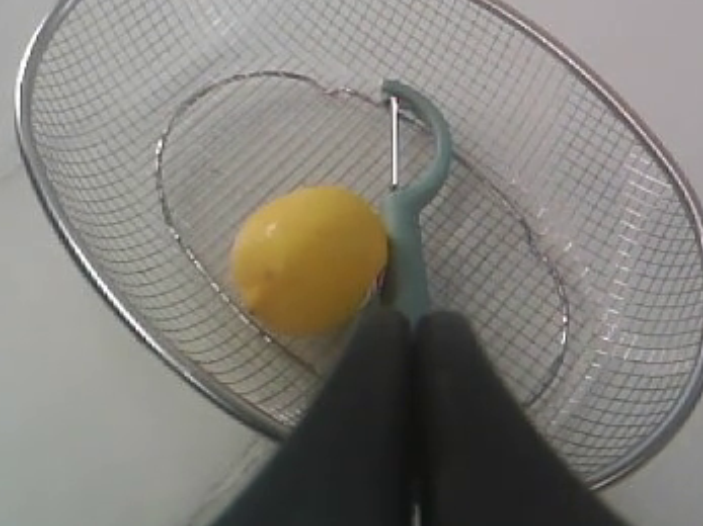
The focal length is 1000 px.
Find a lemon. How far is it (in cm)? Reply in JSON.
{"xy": [308, 257], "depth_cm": 38.9}
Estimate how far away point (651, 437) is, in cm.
36.2
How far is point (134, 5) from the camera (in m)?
0.474
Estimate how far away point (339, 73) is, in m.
0.503
